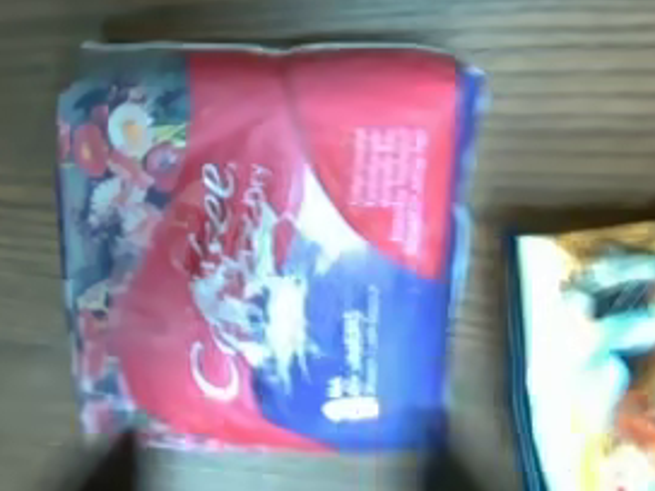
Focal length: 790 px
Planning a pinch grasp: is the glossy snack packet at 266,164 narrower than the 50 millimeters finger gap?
nope

